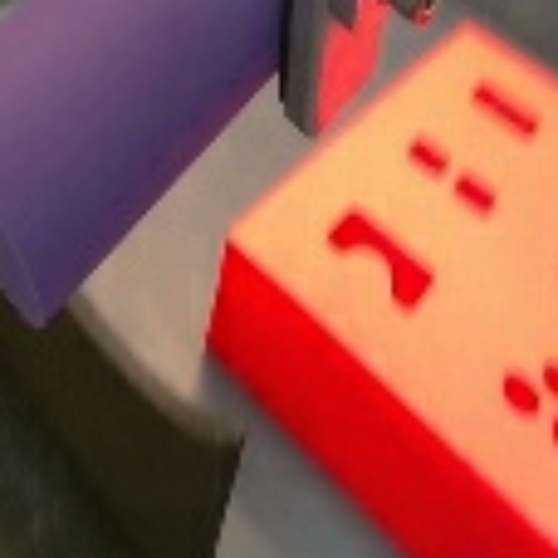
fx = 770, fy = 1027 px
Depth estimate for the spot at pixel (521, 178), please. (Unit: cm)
approx. 37.5 cm

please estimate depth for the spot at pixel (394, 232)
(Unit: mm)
approx. 328 mm

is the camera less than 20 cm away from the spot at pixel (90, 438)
no

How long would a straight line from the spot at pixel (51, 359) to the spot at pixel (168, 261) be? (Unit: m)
approx. 0.096 m

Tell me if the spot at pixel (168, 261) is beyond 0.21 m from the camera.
yes

